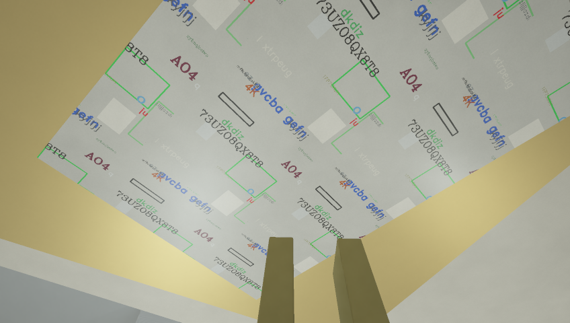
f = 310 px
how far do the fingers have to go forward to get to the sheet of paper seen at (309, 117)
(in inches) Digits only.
4.1
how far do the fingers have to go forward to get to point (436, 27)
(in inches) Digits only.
4.1
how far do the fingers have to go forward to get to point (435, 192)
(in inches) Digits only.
4.3
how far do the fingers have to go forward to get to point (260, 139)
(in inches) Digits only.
4.1
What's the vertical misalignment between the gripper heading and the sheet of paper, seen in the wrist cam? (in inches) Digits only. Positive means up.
0.5
